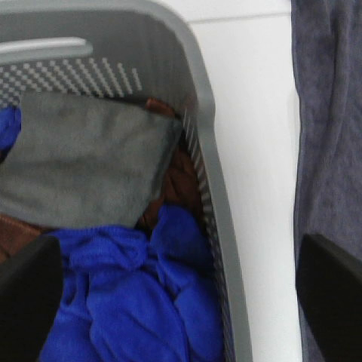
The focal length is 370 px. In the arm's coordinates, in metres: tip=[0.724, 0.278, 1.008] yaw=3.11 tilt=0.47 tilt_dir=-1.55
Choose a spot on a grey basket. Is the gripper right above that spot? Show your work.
Grey basket: at (204, 151)
Spot straight below the gripper: (179, 224)
Offset right in the image ≈ 0.015 m
Offset up in the image ≈ 0.053 m
Image right, in the arm's axes = (cos(yaw), sin(yaw)) = (cos(3.11), sin(3.11)) = (-1.000, 0.032)
Image up, in the arm's axes = (-sin(yaw), cos(yaw)) = (-0.032, -1.000)
Move = offset right × image right + offset up × image up = 0.015 × (-1.000, 0.032) + 0.053 × (-0.032, -1.000) = (-0.017, -0.053) m
Goal = tip + move = (0.724, 0.278) + (-0.017, -0.053) = (0.707, 0.225) m
Distance to move = √((-0.017)² + (-0.053)²) = 0.056 m
Lined up (within 0.02 m)? 0.056 ≥ 0.02, so no
